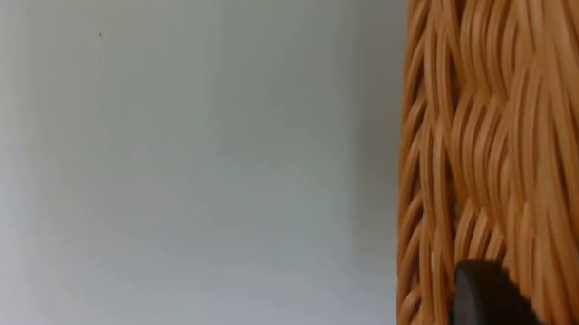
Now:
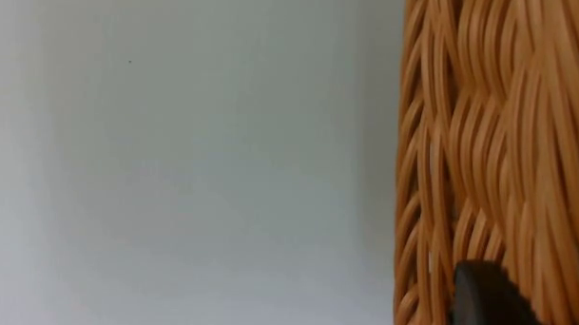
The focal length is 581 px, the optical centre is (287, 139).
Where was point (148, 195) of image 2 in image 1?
[124, 171]
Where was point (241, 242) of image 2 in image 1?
[219, 219]
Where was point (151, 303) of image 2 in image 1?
[128, 281]
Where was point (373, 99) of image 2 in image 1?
[353, 73]
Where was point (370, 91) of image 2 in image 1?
[350, 65]
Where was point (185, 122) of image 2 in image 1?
[161, 96]
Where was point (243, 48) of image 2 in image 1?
[220, 21]
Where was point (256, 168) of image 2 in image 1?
[234, 144]
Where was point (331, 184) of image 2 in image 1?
[311, 160]
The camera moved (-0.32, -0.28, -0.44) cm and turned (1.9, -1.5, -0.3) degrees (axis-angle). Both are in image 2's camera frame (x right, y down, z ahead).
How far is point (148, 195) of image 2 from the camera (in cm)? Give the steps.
Same point in image 1: (124, 171)
Lens distortion: small
Without the rotation = (124, 171) rotated by (-1.9, 1.5, 0.3) degrees = (140, 189)
Parallax in x = 140 − 148 = -8 px, too small to triangulate
Depth by eye ≈ 27.9 cm
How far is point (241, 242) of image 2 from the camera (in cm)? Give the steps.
Same point in image 1: (219, 219)
Lens distortion: small
Without the rotation = (219, 219) rotated by (-1.9, 1.5, 0.3) degrees = (234, 238)
Parallax in x = 234 − 241 = -7 px, too small to triangulate
Depth by eye ≈ 29.8 cm
